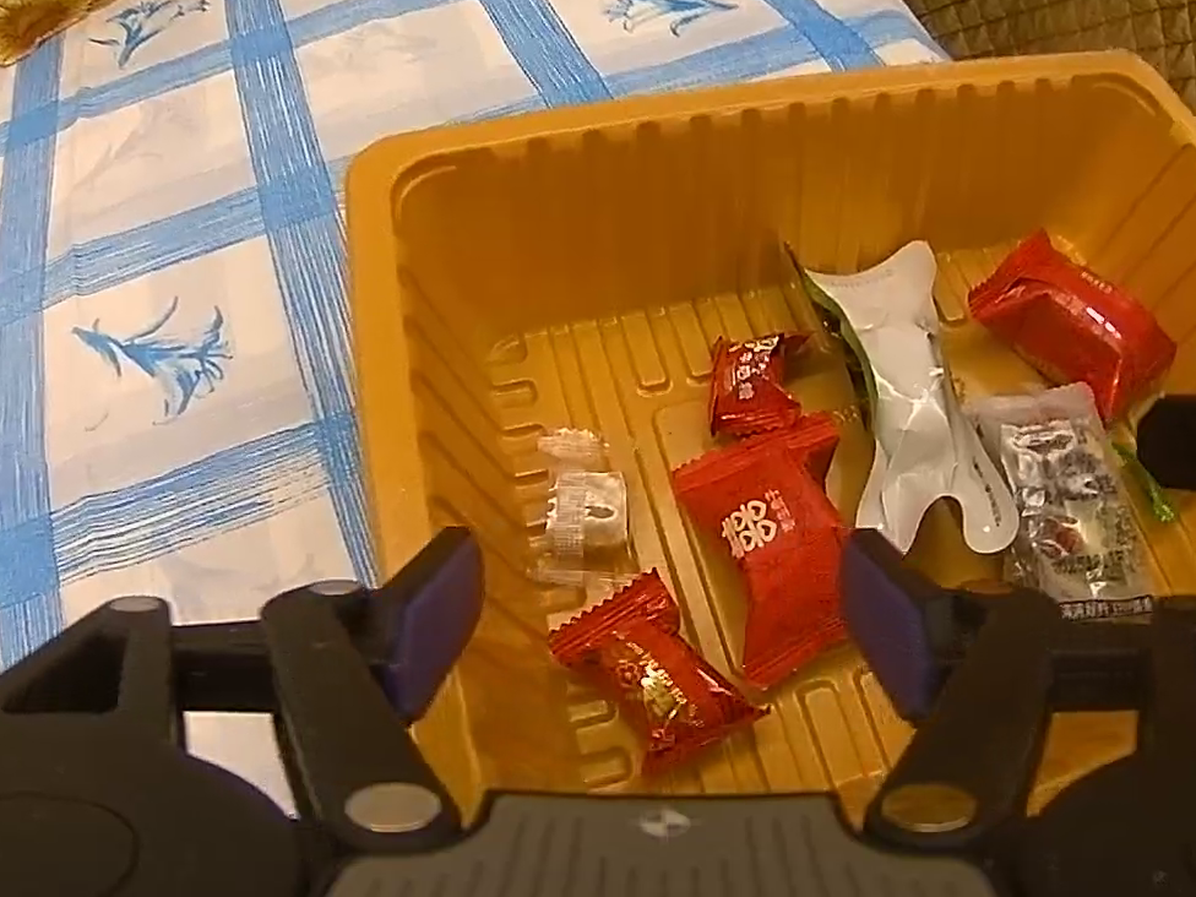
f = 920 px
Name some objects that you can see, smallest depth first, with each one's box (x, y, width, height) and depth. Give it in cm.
- red candy wrapper: [549, 571, 216, 199]; 21.1 cm
- clear snack packet: [968, 382, 186, 237]; 22.4 cm
- red candy wrapper: [672, 414, 177, 273]; 22.9 cm
- clear snack packet: [534, 428, 101, 159]; 23.4 cm
- white plastic spout pouch: [798, 240, 220, 315]; 23.6 cm
- red candy wrapper: [710, 333, 96, 104]; 25.5 cm
- red candy wrapper: [968, 230, 207, 193]; 26.5 cm

